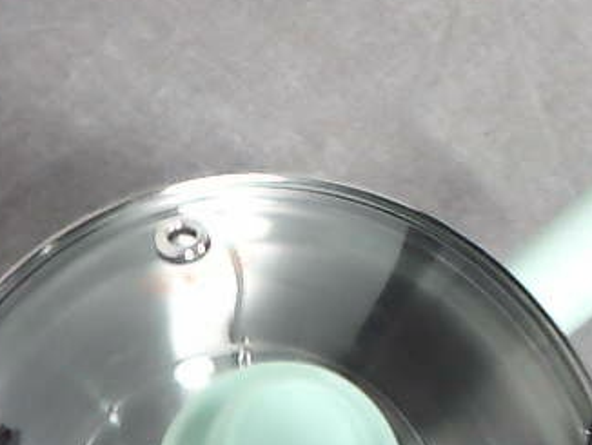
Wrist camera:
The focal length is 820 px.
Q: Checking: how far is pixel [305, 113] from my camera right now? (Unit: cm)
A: Approximately 40.2 centimeters.
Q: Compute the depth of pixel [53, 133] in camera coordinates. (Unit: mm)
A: Looks like 381 millimeters.
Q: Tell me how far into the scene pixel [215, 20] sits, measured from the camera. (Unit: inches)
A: Roughly 16.6 inches from the viewpoint.
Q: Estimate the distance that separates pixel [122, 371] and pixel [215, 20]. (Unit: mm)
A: About 253 millimeters, straight-line.
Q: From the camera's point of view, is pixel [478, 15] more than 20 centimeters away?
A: Yes.
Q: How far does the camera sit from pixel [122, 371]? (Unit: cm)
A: 21.1 centimeters or so.
